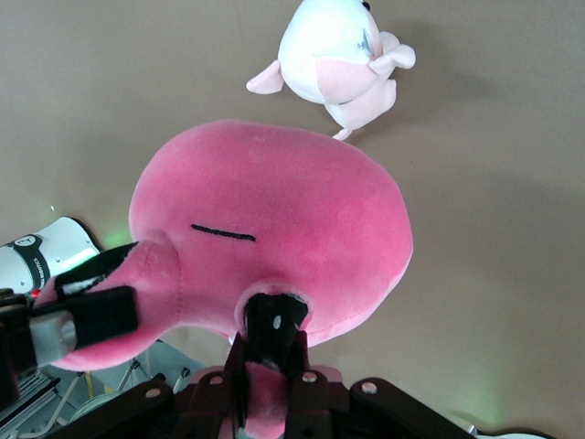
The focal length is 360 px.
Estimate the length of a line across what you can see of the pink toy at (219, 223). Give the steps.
Real span ≈ 11.5 cm
Edge pixels: (208, 123), (232, 336)
Span in pixels = √((232 − 208)² + (336 − 123)²) = 214 px
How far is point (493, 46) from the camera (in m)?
0.401
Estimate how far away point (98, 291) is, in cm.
14.9
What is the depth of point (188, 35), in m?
0.558
